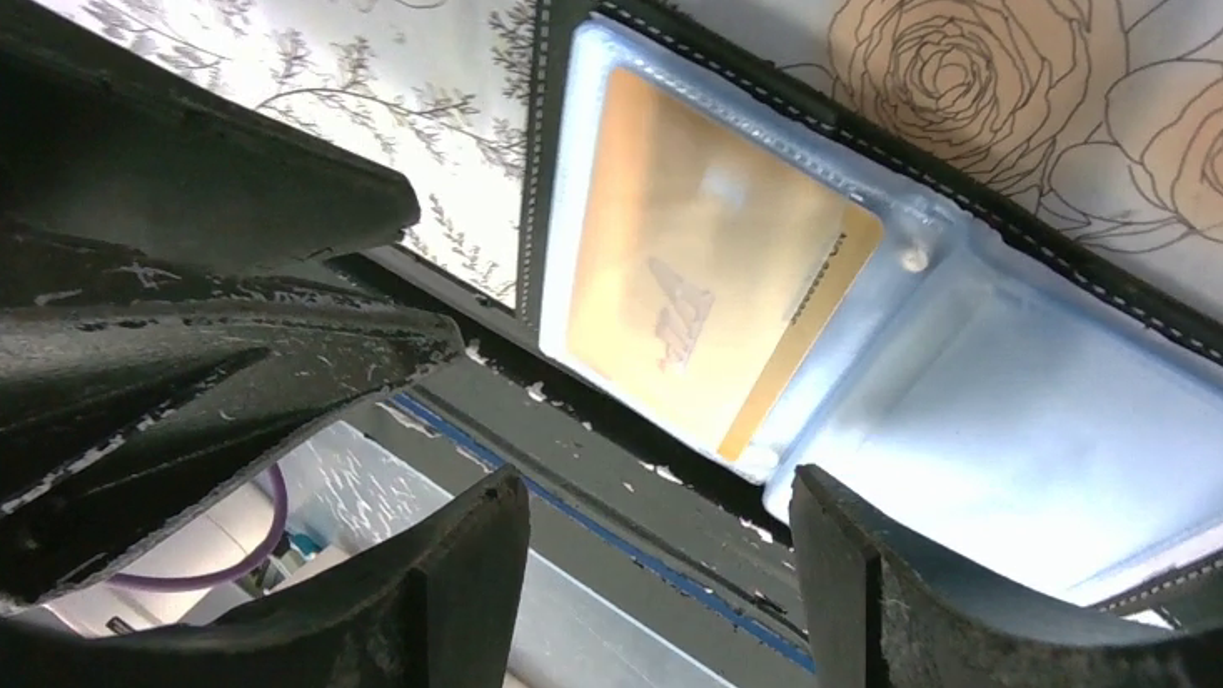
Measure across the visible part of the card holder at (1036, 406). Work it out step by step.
Actual span ≈ 15.0 cm
Edge pixels: (530, 153), (1202, 533)
Apparent span = √((1202 − 530)² + (533 − 153)²) = 772 px
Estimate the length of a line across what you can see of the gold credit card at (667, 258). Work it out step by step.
Actual span ≈ 5.3 cm
Edge pixels: (586, 209), (810, 345)
Apparent span = √((810 − 586)² + (345 − 209)²) = 262 px
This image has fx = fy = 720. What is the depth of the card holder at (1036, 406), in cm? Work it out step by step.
Depth = focal length × actual span ÷ apparent span = 720 × 15.0 ÷ 772 = 14.0 cm
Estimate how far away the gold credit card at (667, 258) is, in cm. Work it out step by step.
Depth = focal length × actual span ÷ apparent span = 720 × 5.3 ÷ 262 = 14.6 cm
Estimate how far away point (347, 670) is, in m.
0.07
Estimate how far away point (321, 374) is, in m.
0.12
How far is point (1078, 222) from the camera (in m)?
0.11
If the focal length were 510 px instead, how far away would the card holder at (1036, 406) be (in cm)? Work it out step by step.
Depth = focal length × actual span ÷ apparent span = 510 × 15.0 ÷ 772 = 9.9 cm
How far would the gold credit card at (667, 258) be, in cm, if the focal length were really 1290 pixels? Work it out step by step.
Depth = focal length × actual span ÷ apparent span = 1290 × 5.3 ÷ 262 = 26.1 cm
